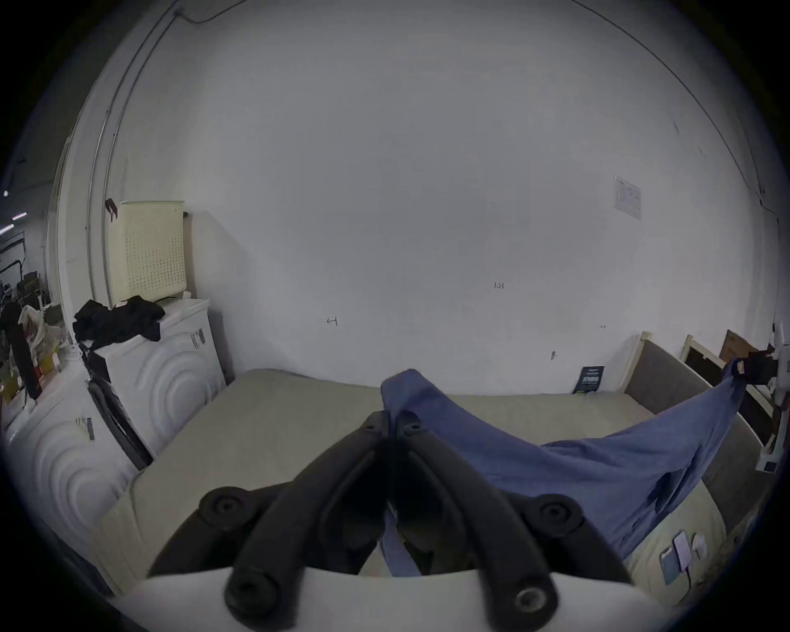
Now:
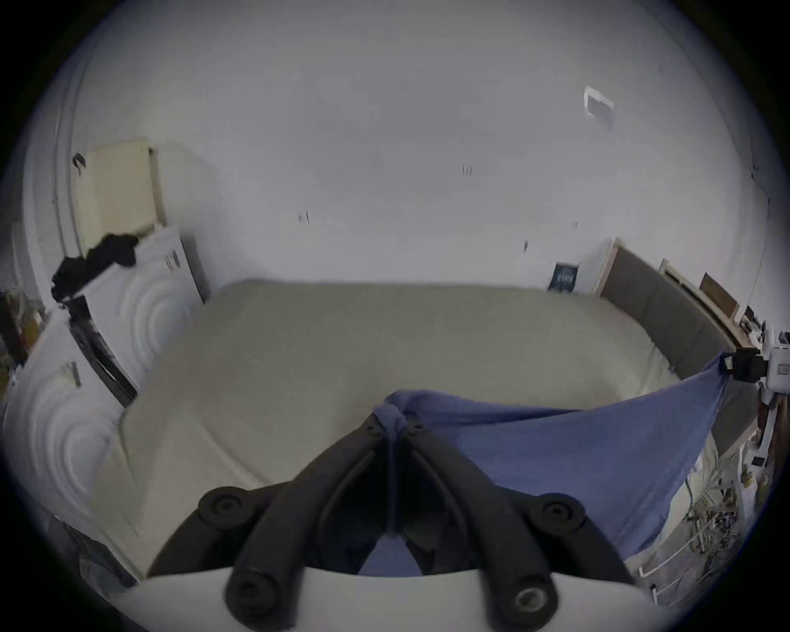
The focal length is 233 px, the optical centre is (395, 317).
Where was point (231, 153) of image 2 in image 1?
[262, 240]
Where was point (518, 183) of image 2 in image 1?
[550, 292]
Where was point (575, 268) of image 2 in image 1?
[601, 368]
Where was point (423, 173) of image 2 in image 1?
[456, 286]
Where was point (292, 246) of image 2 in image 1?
[319, 346]
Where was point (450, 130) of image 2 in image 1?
[486, 239]
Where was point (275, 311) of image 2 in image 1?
[297, 418]
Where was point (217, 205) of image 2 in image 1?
[245, 290]
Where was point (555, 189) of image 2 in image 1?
[586, 294]
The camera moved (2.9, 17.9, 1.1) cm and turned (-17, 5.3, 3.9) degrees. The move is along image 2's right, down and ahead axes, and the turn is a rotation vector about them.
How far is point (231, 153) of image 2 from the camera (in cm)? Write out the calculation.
Match in image 1: (262, 240)
Lens distortion: too large to triangulate
Depth ≈ 66.0 cm
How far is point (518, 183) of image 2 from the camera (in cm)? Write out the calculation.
Match in image 1: (550, 292)
Lens distortion: too large to triangulate
Depth ≈ 78.3 cm
